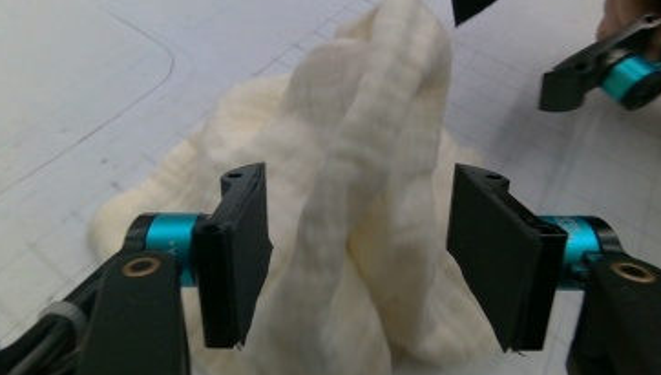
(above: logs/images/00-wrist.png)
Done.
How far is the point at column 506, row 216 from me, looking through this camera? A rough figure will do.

~3 inches

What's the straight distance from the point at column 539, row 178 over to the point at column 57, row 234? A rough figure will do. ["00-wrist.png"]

~9 inches

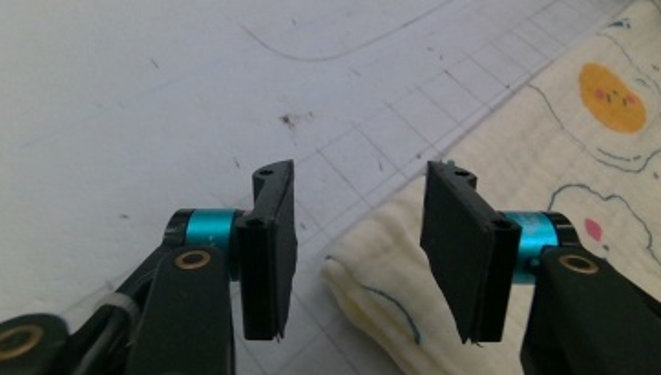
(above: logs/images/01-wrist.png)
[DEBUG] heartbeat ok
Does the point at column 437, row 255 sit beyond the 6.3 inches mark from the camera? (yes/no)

no

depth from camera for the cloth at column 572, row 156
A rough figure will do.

~6 inches

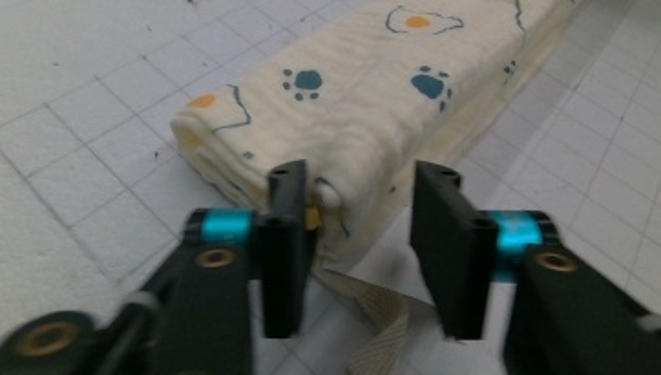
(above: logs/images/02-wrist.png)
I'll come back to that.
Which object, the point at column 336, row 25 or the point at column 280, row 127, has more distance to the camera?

the point at column 336, row 25

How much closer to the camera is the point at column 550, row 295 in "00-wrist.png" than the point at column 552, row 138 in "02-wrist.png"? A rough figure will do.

4 inches

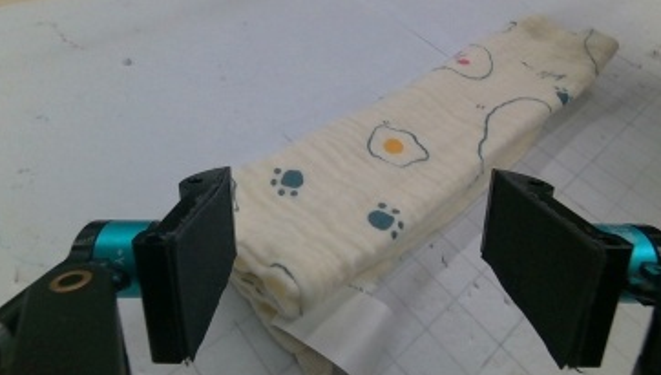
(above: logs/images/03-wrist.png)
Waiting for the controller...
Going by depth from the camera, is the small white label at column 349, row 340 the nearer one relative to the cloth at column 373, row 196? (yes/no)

yes

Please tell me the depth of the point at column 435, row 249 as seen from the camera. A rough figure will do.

~7 inches

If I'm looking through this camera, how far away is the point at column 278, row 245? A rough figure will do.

~5 inches

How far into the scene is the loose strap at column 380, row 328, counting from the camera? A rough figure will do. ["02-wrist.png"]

~5 inches

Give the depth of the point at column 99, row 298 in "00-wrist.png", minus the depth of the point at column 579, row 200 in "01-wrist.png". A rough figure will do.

-4 inches

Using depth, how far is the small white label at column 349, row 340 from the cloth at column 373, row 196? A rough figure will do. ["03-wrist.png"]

~2 inches

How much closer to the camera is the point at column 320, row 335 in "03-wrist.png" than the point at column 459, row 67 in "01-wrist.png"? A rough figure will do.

2 inches

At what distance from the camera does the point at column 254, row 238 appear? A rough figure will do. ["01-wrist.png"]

~3 inches

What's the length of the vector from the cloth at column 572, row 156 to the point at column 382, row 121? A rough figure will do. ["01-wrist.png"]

~3 inches

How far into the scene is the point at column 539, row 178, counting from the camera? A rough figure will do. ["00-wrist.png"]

~8 inches

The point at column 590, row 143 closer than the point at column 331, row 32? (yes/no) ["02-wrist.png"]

no

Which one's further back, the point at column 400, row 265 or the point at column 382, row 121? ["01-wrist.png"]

the point at column 382, row 121

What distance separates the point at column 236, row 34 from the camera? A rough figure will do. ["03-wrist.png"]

~10 inches

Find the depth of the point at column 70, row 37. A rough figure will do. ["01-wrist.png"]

~6 inches

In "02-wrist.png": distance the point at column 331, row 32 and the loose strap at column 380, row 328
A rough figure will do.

~4 inches

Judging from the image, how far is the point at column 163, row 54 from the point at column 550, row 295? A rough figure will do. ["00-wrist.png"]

~9 inches

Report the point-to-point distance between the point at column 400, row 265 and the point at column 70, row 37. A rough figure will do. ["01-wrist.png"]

~6 inches

